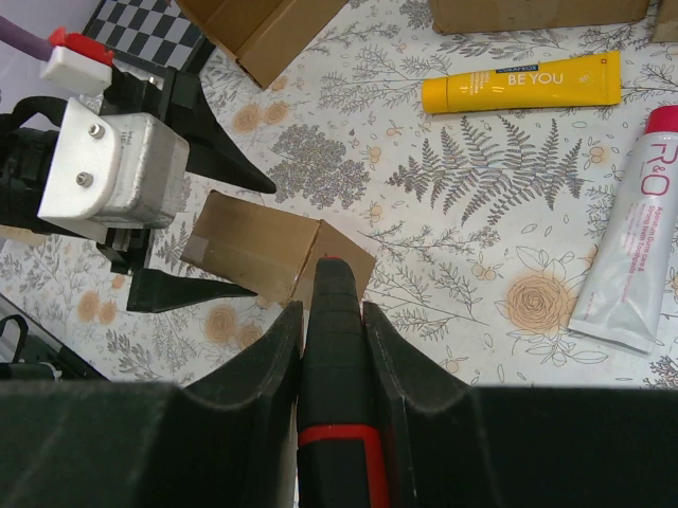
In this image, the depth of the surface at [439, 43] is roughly 40 cm.
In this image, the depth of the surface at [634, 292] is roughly 27 cm.
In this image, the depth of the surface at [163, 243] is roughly 49 cm.
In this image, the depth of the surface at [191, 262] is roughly 32 cm.
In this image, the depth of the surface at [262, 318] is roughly 40 cm.
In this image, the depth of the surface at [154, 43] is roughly 58 cm.
